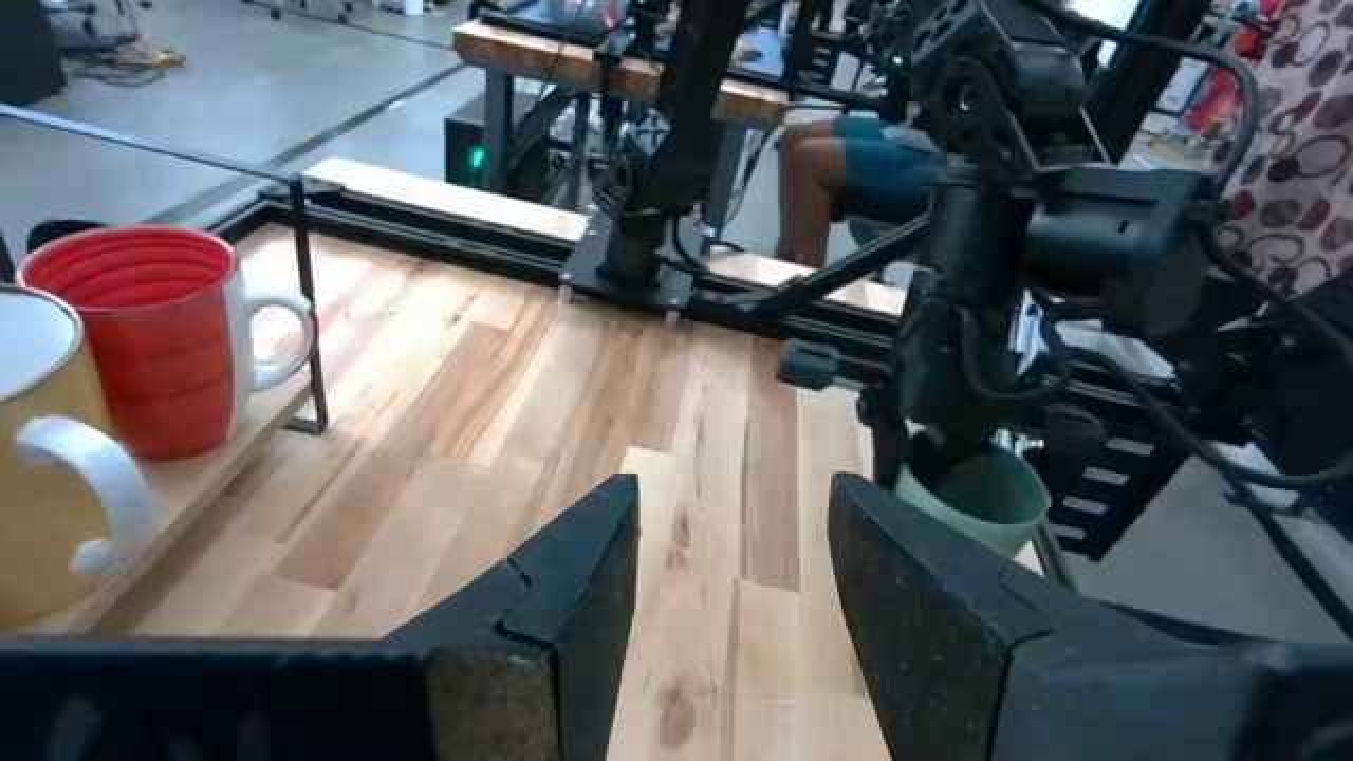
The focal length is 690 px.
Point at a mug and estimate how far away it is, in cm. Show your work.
Pixel: (149, 277)
Opposite edges: (124, 226), (242, 418)
Size in the image = √((242 - 124)² + (418 - 226)²) = 225 px
True size ≈ 11.5 cm
Depth = focal length × true size / size in the image = 690 × 11.5 / 225 = 35.3 cm
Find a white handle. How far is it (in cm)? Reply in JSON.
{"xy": [58, 440], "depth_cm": 24.0}
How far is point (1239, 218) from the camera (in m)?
2.49
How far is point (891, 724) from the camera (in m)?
0.08
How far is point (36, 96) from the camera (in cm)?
293.1
